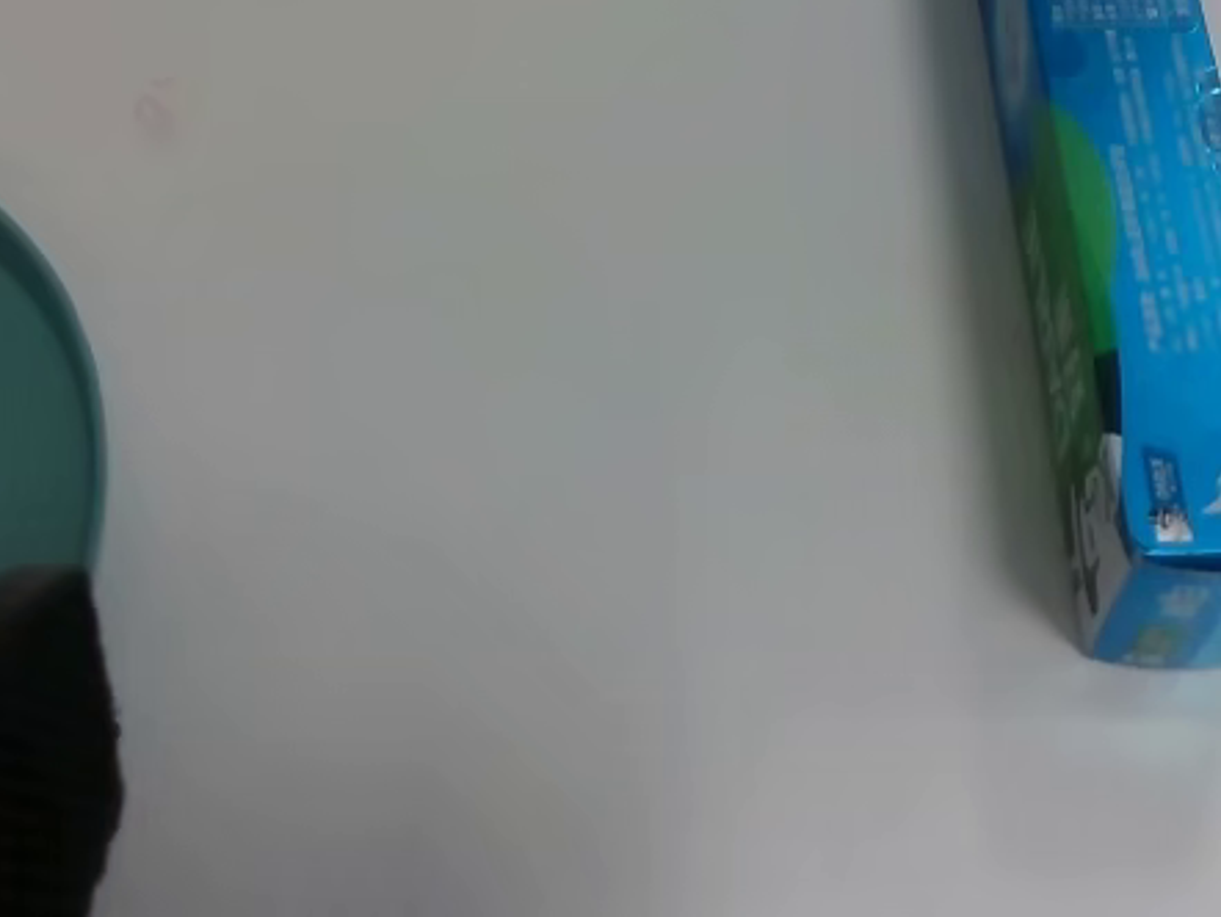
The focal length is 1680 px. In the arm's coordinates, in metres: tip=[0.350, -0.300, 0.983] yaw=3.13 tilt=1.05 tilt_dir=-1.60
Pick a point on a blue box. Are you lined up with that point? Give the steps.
Blue box: pixel (1131, 186)
Going straight down, the gripper lands: below the picture
Offset right in the picture: about 0.089 m
Offset up in the picture: about 0.190 m
Picture right, in the arm's axes = (cos(yaw), sin(yaw)) = (cos(3.13), sin(3.13)) = (-1.000, 0.012)
Picture up, in the arm's axes = (-sin(yaw), cos(yaw)) = (-0.012, -1.000)
Move = offset right * picture right + offset up * picture up = 0.089 * (-1.000, 0.012) + 0.190 * (-0.012, -1.000) = (-0.091, -0.189) m
New position = tip + move = (0.350, -0.300) + (-0.091, -0.189) = (0.259, -0.489) m
Length of the move = sqrt((-0.091)^2 + (-0.189)^2) = 0.210 m
Lined up (within 0.02 m)? 0.210 >= 0.02, so no
